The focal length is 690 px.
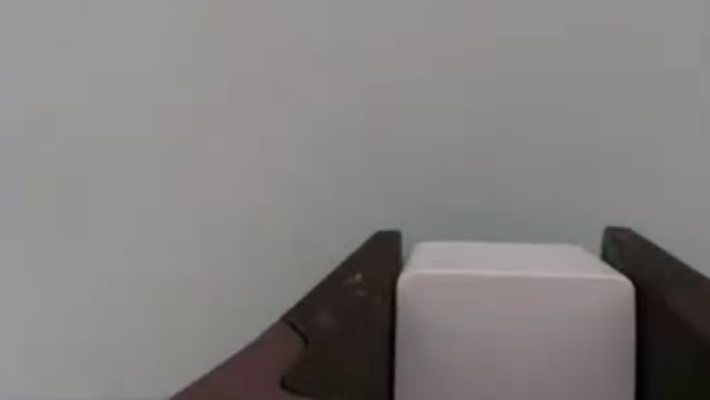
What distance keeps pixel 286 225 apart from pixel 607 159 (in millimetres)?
61

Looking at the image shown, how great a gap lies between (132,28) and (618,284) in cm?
10.0

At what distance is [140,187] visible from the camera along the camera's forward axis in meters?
0.132

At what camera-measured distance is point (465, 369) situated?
0.272 ft

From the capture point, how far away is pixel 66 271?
0.133 m

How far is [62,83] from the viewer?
13.4 centimetres

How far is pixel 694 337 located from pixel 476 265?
2.7cm

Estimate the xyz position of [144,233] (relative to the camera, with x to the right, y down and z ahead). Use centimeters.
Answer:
(-3.8, 0.6, 13.2)

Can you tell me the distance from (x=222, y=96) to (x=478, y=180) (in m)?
0.051

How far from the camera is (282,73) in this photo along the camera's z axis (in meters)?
0.131

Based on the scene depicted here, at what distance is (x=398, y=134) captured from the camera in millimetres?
128

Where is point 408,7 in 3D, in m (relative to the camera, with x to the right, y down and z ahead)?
(0.010, -0.037, 0.129)

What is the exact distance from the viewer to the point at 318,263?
0.129 metres

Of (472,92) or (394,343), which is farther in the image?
(472,92)

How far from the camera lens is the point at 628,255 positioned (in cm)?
9.2

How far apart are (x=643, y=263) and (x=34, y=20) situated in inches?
4.63

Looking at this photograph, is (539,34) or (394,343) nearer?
(394,343)

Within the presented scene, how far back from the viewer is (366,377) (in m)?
0.074

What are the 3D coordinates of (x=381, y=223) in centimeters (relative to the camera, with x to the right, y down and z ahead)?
(0.5, 0.4, 12.8)

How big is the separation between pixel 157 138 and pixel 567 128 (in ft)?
0.252

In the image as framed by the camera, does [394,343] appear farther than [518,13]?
No
